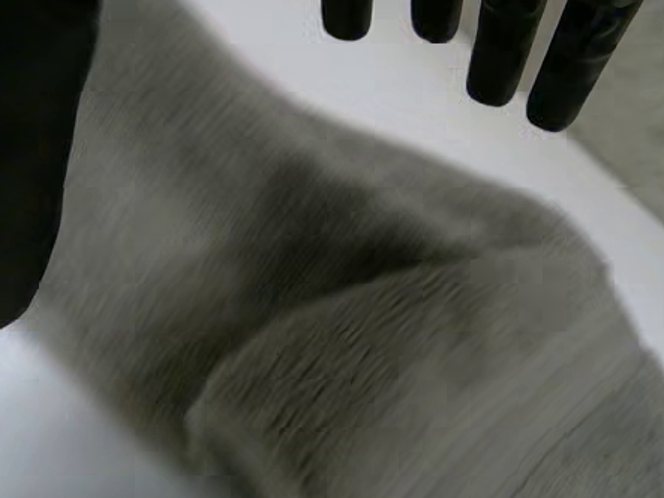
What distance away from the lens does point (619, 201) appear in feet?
1.997

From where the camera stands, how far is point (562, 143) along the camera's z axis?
2.077ft

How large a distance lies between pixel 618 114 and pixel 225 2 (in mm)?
415

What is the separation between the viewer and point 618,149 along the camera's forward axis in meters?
0.630

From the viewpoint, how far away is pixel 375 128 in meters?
0.515

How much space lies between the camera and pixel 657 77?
59.3 cm

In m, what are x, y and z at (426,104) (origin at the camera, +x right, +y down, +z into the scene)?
(0.090, -0.139, 0.570)

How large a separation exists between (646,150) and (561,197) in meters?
0.125

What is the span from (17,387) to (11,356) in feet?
0.057

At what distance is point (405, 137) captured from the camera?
525 millimetres

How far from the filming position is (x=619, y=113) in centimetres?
62.2

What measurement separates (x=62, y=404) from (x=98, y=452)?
0.101 ft

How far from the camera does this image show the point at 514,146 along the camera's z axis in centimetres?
59.1

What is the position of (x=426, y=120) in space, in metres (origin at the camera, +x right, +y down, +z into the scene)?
(0.088, -0.119, 0.552)

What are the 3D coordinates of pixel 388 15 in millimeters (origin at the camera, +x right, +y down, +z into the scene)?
(62, -256, 651)

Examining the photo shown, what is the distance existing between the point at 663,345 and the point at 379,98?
326mm

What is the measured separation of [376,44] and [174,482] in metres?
0.459

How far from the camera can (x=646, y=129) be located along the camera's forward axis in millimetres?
609
